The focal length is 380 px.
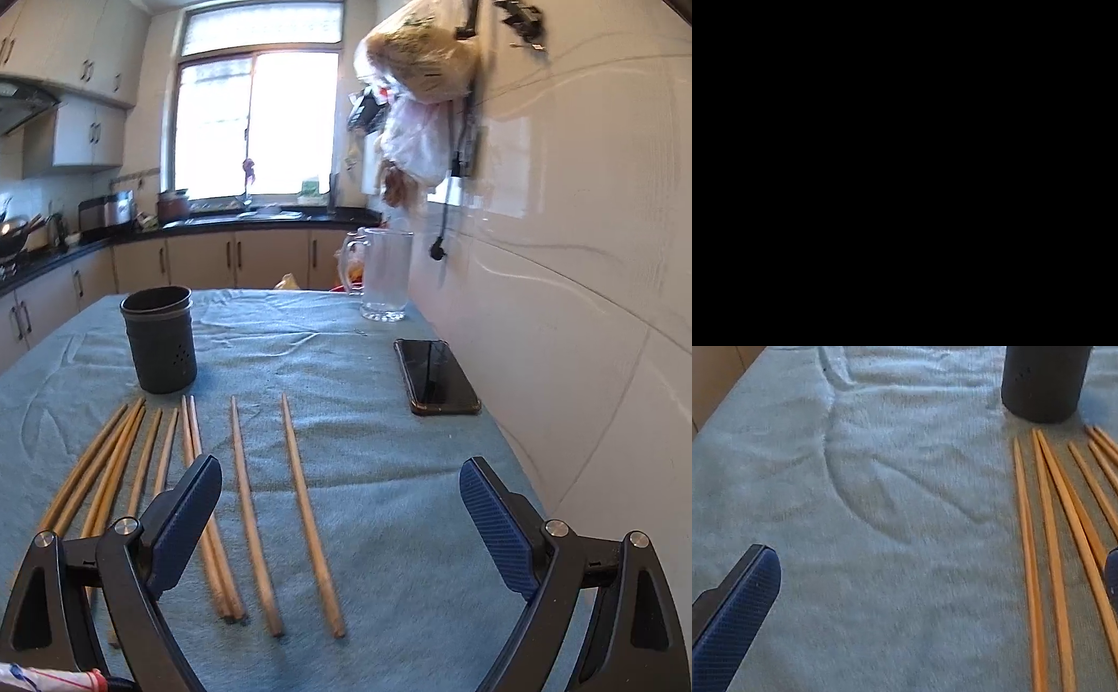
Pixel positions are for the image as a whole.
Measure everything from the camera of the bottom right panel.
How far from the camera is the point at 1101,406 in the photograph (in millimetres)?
324

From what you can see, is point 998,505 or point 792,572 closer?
point 792,572

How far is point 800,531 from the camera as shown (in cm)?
26.5

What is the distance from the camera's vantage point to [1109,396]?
332mm

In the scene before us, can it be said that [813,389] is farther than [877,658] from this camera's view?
Yes

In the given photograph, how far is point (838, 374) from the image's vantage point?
389 mm

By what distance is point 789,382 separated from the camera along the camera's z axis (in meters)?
0.39

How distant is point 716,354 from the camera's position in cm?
116.8

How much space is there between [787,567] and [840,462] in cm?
10.2

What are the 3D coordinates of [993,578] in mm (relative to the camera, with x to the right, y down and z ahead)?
(53, 38, 231)

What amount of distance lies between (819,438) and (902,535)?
129 millimetres

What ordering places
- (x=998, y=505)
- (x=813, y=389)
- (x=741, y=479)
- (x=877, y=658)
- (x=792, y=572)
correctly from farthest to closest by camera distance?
(x=813, y=389), (x=741, y=479), (x=998, y=505), (x=792, y=572), (x=877, y=658)

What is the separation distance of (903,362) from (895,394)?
64 mm

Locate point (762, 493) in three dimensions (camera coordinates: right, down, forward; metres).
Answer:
(-0.113, -0.016, 0.290)

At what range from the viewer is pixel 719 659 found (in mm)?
80

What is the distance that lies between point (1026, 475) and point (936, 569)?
105 mm

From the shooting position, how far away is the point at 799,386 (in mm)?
382
